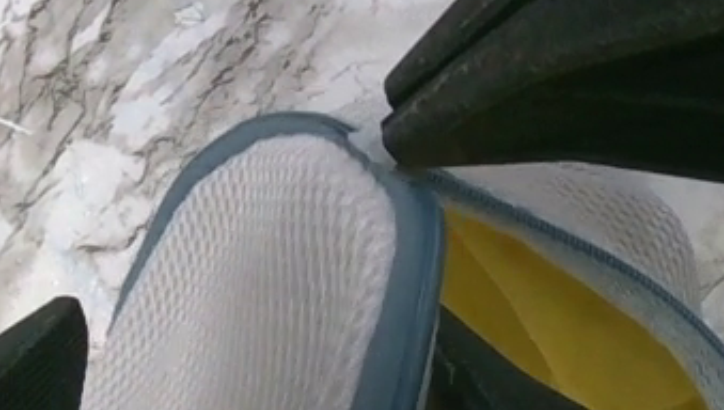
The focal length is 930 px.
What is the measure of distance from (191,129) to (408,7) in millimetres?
87

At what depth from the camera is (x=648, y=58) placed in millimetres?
119

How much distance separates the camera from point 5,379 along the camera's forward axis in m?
0.103

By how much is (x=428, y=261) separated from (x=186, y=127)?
21.0 cm

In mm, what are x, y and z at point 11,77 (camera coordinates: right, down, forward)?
(-128, -46, 328)

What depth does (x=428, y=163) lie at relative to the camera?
0.487ft

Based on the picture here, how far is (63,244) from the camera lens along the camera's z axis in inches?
12.88

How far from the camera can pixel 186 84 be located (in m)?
0.325

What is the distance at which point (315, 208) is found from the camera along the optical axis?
0.488 ft

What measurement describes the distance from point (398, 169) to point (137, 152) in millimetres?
191

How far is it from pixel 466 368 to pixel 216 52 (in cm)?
23.6

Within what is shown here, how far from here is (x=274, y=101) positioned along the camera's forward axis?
323 mm

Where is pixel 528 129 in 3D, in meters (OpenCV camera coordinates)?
(0.024, -0.011, 0.138)

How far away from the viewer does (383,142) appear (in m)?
0.152

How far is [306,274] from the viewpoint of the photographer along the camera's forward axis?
14.1 cm

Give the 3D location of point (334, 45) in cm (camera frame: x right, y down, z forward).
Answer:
(-1.0, -5.5, 32.2)
